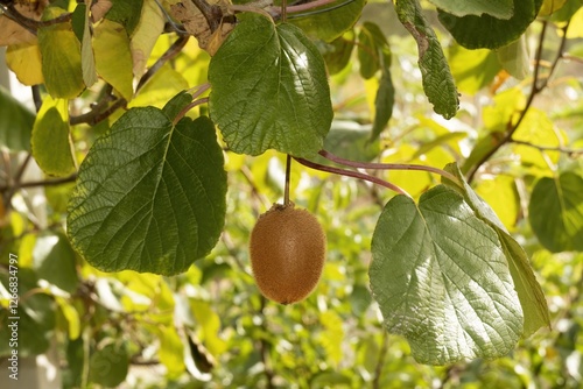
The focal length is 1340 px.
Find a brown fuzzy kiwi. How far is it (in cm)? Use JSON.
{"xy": [287, 253], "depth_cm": 85.6}
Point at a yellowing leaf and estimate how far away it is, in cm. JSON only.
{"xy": [61, 58], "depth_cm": 93.5}
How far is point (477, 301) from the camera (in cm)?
79.8
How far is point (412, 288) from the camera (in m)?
0.78
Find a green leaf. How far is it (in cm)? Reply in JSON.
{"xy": [444, 278], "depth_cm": 80.0}
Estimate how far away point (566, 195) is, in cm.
132.0
